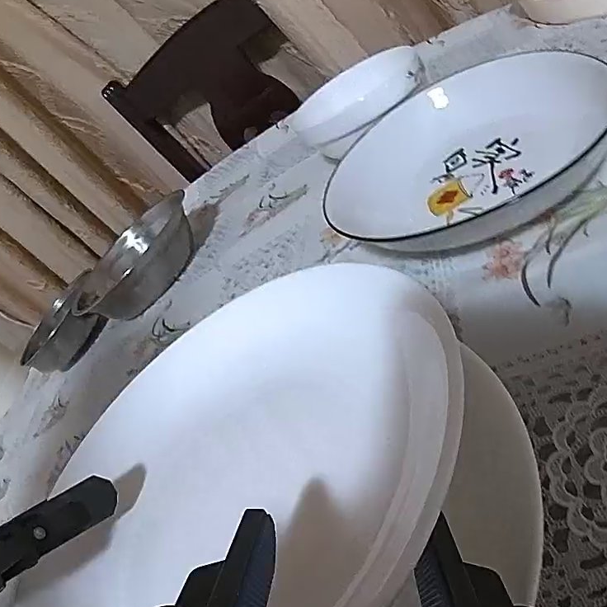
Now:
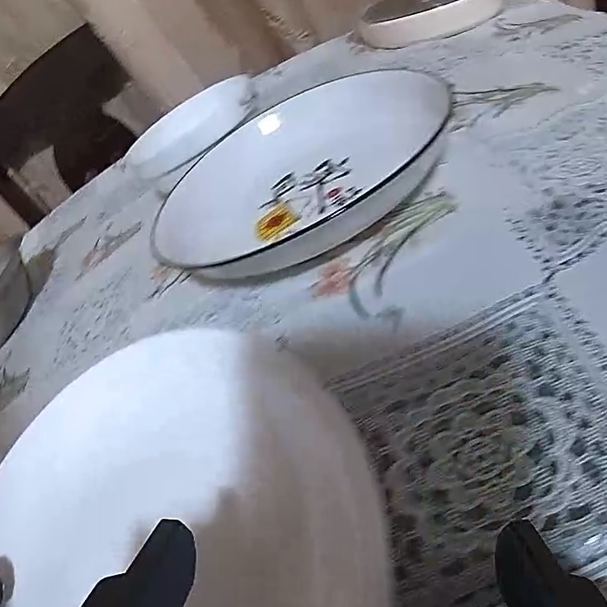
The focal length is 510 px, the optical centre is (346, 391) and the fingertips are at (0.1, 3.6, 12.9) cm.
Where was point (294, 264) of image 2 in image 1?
[467, 244]
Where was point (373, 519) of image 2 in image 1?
[527, 505]
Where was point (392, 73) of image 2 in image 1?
[559, 55]
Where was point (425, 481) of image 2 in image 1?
[580, 474]
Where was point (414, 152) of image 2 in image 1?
[590, 142]
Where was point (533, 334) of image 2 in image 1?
out of view
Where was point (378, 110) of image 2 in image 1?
[548, 93]
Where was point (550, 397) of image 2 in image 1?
out of view
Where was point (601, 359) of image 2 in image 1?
out of view
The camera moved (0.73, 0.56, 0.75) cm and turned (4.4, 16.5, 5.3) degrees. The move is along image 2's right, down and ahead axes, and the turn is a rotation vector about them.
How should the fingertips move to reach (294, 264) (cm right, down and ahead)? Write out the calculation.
Same point in image 1: (467, 244)
Lens distortion: too large to triangulate
Estimated depth: about 21.8 cm
Right of the camera: about -2.3 cm
Down from the camera: about -5.6 cm
From the fingertips = (right, down, depth) - fingertips = (-2.3, -5.6, 21.8) - (0.1, 3.6, 12.9) = (-2.4, -9.2, 8.9) cm
Would the fingertips close on that exact spot? no
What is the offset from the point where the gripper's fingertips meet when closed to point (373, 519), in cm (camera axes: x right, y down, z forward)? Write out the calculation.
Same point in image 1: (527, 505)
Lens distortion: too large to triangulate
Estimated depth: about 11.1 cm
Right of the camera = (x - centre x) * depth / focal length = (373 - 346) * 11.1 / 510 = 0.6 cm
Down from the camera = (y - centre y) * depth / focal length = (519 - 391) * 11.1 / 510 = 2.8 cm
From the fingertips = (right, down, depth) - fingertips = (0.6, 2.8, 11.1) - (0.1, 3.6, 12.9) = (0.5, -0.8, -1.8) cm
Would the fingertips close on that exact spot? maybe
